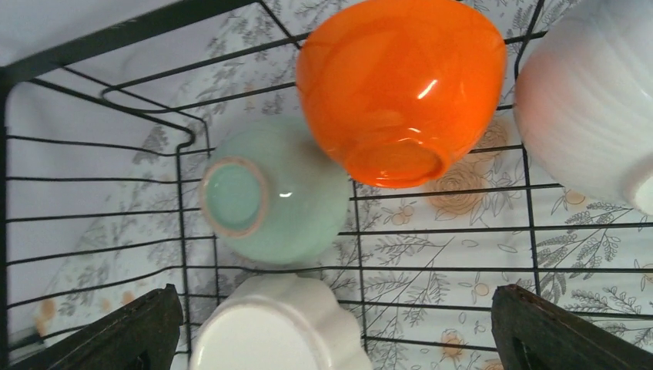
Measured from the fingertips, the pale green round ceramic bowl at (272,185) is 0.12 m away.
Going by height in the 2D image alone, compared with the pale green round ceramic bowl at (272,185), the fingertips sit lower.
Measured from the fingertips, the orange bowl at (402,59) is 0.11 m away.
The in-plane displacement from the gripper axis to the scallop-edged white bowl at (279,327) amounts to 0.04 m left and 0.11 m down.
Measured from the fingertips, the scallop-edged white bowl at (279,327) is 0.15 m away.
